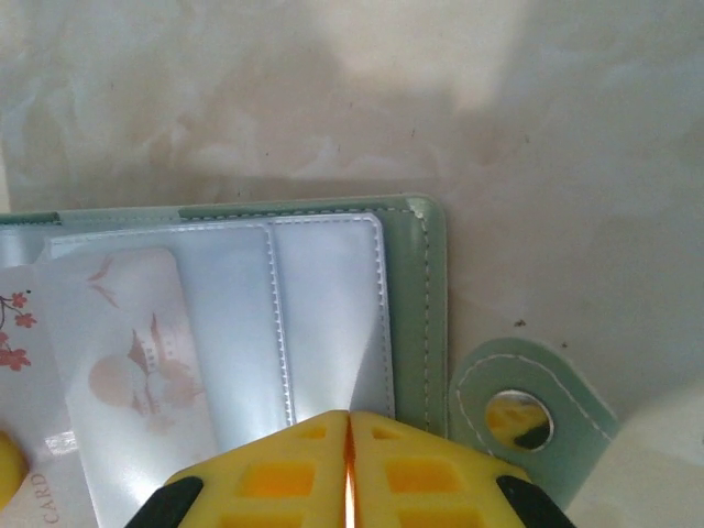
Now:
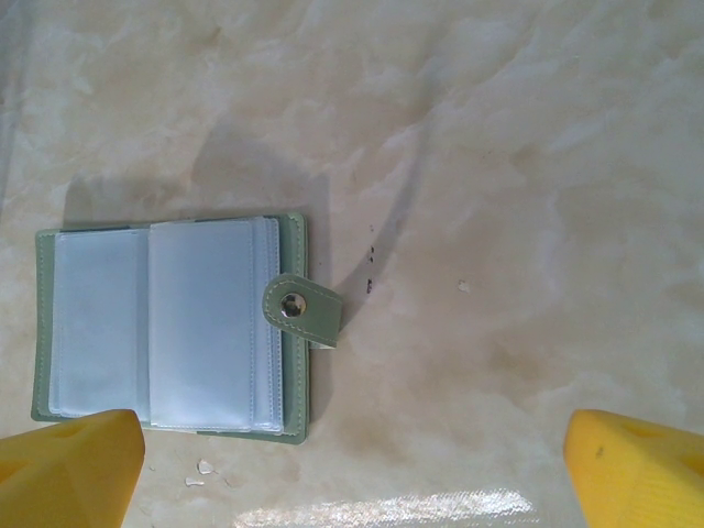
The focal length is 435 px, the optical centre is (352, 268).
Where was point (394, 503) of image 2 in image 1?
out of view
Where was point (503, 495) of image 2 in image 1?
out of view
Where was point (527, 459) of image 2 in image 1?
out of view
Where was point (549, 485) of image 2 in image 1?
out of view
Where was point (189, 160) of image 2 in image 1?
[232, 55]
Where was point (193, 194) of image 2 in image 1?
[244, 138]
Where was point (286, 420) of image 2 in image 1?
out of view
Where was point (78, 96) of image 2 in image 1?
out of view
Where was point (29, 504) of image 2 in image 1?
on the gripper
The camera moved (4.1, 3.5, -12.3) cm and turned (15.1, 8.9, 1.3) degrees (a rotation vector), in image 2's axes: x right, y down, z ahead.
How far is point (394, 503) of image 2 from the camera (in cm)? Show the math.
Same point in image 1: out of view, so can't triangulate
Depth by eye ≈ 18.3 cm
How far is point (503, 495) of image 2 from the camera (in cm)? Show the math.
Same point in image 1: out of view, so can't triangulate
Depth by eye ≈ 17.1 cm
